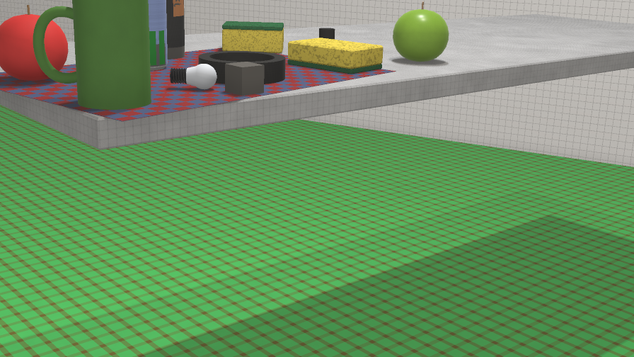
front-most of the mug located at x=104, y=52, the sponge located at x=335, y=55 ... mug
distance from the sponge located at x=335, y=55 to the point at x=116, y=80 (metres) ... 0.336
the point at x=593, y=183 minus the cube located at x=244, y=78 depth (metres) ... 1.965
closer: the point at x=281, y=42 or the bulb located at x=194, y=76 ... bulb located at x=194, y=76
farthest of the point at x=380, y=47 and the point at x=422, y=257 ... point at x=422, y=257
